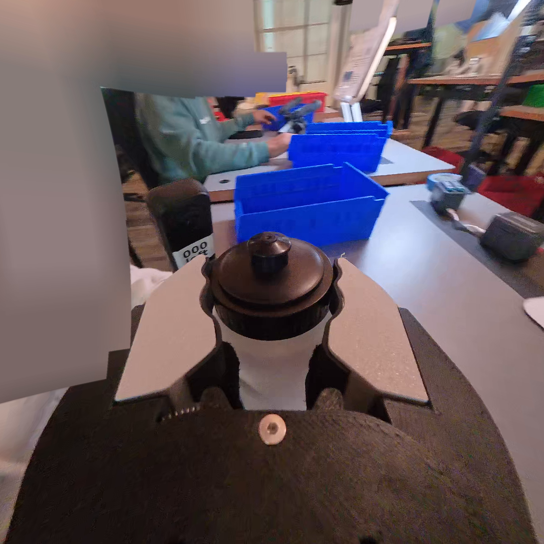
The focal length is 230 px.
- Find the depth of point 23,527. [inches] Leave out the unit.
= 1.6
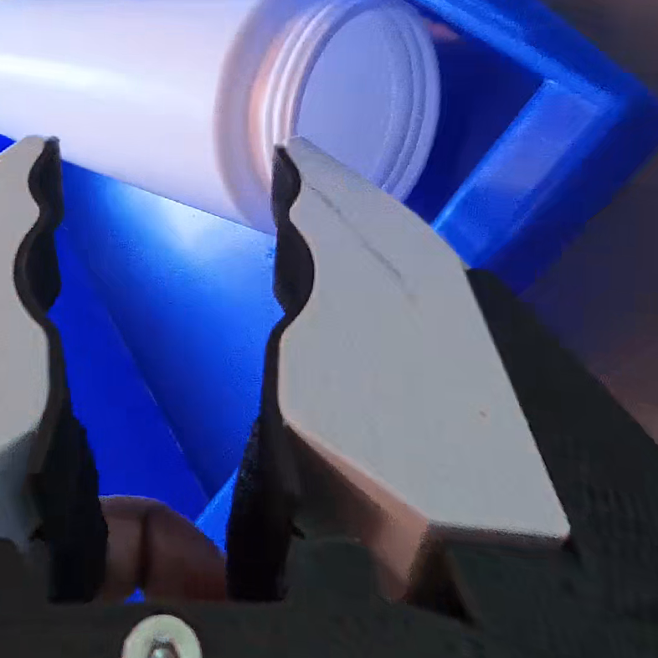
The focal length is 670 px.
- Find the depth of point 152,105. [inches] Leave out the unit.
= 6.5
